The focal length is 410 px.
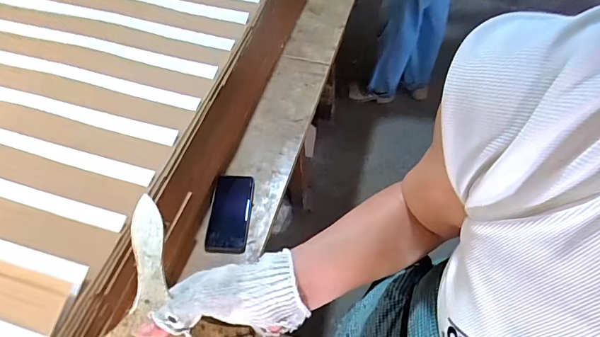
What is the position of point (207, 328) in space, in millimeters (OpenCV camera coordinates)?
(-81, 141, 361)

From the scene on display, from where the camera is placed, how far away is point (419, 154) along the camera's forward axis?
175.9cm

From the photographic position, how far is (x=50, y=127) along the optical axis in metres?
0.70

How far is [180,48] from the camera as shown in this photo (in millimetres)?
864

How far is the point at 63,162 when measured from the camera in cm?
66.1

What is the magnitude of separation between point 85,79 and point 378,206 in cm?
63.6

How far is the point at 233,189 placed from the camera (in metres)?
0.83

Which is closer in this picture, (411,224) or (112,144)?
(411,224)

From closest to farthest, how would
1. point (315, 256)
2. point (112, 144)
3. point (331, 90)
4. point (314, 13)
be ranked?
point (315, 256), point (112, 144), point (314, 13), point (331, 90)

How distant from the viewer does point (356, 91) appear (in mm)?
1914

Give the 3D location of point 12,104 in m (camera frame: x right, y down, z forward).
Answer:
(-0.507, -0.113, 0.723)

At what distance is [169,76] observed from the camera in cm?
79.0

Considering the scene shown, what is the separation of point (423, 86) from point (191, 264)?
1.56 m

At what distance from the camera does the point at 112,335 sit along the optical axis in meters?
0.33

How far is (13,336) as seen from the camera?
1.659ft

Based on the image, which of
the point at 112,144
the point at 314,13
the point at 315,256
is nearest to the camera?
the point at 315,256

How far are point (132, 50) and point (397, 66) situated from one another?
1278mm

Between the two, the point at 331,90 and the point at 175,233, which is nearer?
the point at 175,233

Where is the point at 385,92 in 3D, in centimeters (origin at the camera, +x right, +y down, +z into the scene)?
(41.1, -36.3, 195.9)

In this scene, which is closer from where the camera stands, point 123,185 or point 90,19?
point 123,185

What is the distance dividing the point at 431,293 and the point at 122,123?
0.56 metres

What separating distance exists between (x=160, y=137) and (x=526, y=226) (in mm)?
591

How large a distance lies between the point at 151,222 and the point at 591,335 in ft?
1.14
